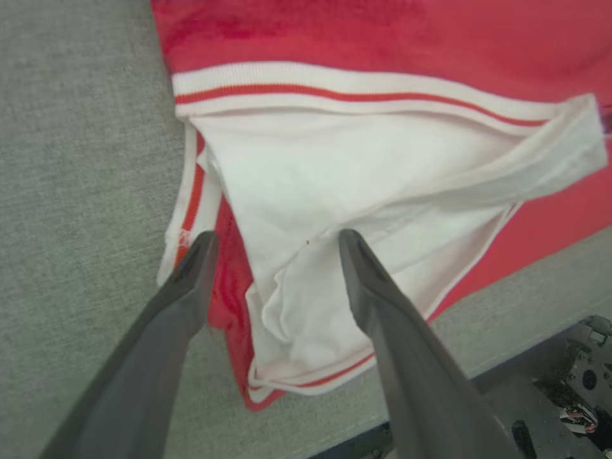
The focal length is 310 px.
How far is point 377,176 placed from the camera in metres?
0.13

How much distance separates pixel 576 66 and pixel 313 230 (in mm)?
175

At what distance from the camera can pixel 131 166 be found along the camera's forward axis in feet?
0.35

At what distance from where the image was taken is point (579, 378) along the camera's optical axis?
41.4 cm

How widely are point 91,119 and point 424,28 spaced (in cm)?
14.8

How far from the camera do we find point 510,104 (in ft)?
0.51

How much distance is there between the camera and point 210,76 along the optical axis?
0.11 m

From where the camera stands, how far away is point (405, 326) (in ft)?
0.24

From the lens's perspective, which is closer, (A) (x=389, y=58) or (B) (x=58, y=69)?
(B) (x=58, y=69)

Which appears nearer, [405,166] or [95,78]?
[95,78]

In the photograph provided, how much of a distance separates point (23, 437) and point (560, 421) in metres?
0.57

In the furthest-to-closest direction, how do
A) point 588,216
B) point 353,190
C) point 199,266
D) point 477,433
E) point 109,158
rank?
point 588,216 → point 353,190 → point 109,158 → point 199,266 → point 477,433

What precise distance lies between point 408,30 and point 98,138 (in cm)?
13.9

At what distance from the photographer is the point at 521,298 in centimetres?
17.1

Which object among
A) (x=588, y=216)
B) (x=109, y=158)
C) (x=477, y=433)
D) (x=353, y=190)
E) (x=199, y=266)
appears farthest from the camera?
(x=588, y=216)

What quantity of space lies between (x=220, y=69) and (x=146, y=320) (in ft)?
0.30

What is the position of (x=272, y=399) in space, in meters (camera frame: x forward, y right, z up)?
(0.126, -0.014, -0.069)

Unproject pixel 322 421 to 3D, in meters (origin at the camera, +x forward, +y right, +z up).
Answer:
(0.139, 0.007, -0.084)

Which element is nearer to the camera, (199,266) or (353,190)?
(199,266)

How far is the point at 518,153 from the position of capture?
144 mm

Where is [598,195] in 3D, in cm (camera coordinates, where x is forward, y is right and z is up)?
(18.1, 15.8, 1.9)

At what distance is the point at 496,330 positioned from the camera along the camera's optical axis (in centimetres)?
16.9
